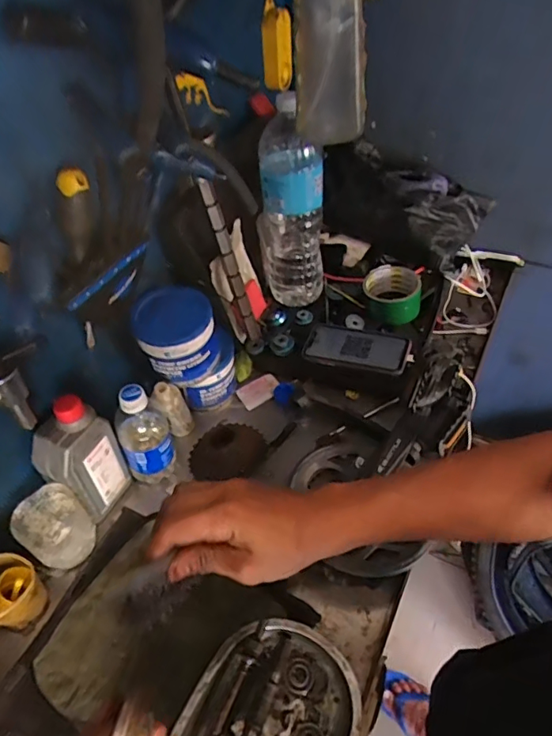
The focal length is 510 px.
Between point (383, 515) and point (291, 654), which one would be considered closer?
point (383, 515)

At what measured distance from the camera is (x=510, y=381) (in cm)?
111.8

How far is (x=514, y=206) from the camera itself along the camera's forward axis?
2.827 feet

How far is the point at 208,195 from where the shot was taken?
0.624 metres

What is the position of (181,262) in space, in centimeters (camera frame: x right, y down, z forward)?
(-12.8, -14.2, 68.8)

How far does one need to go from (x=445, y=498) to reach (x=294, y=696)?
0.276 m

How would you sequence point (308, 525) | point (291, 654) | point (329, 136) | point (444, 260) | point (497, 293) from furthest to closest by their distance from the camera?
point (497, 293) → point (444, 260) → point (291, 654) → point (329, 136) → point (308, 525)

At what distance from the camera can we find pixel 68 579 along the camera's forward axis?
2.008ft

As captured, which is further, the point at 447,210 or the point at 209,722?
the point at 447,210

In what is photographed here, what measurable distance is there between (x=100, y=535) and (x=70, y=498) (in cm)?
8.0

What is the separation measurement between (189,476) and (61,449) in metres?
0.203

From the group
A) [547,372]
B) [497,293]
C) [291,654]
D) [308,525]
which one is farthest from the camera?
[547,372]

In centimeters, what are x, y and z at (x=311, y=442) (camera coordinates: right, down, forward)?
(5.1, 10.6, 72.7)

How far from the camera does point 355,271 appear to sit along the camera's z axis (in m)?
0.864

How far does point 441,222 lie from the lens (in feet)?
2.736

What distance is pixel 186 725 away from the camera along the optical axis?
0.475m

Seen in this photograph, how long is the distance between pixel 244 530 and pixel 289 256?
528 millimetres

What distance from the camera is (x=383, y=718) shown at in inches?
45.86

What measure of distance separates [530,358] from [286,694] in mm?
850

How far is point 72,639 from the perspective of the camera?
1.845 ft

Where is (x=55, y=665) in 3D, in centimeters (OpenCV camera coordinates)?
(-23.6, 31.8, 54.6)

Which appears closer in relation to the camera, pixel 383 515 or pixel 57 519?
pixel 383 515

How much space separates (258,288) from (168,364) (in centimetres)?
24.0
